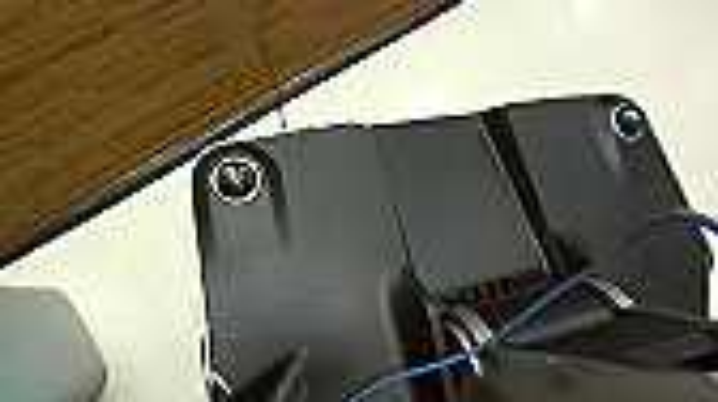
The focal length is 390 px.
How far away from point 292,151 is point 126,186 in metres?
0.385

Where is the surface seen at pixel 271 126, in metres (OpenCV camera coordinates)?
(-0.167, -0.144, 0.742)

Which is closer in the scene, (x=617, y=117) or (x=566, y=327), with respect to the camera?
(x=566, y=327)

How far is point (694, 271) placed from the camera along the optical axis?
0.523 m

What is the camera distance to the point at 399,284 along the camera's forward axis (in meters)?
0.432

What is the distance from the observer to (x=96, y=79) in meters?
0.694

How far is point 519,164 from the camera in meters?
0.525

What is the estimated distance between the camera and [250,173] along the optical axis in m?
0.445

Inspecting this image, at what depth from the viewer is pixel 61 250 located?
0.632 metres

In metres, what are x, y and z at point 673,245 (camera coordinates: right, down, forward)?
(0.425, 0.061, 0.523)

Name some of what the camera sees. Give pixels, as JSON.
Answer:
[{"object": "pale floor", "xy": [514, 62]}]

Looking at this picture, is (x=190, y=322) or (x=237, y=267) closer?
(x=237, y=267)

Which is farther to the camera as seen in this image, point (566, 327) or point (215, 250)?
point (215, 250)

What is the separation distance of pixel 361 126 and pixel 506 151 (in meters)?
0.211

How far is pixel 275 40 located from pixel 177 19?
0.607 feet

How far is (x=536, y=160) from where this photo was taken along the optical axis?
1.703 feet

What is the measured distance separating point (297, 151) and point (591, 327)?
0.351 meters

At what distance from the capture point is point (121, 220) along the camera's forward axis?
657 millimetres
